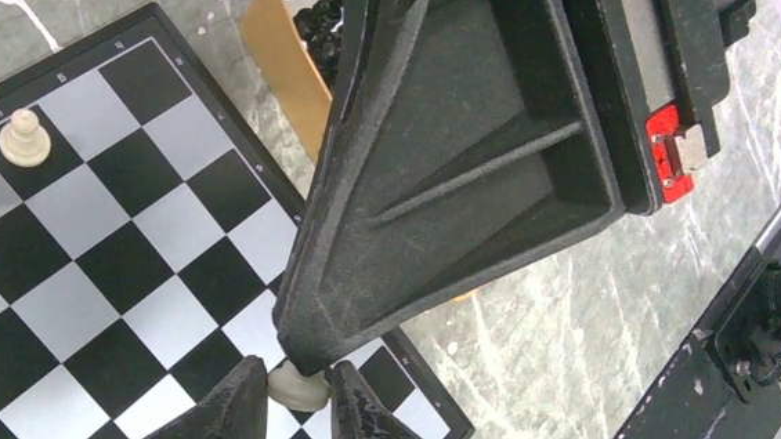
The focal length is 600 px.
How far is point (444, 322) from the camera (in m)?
0.360
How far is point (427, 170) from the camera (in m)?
0.126
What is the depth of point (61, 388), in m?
0.251
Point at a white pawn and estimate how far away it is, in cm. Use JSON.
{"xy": [25, 144], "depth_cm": 24.1}
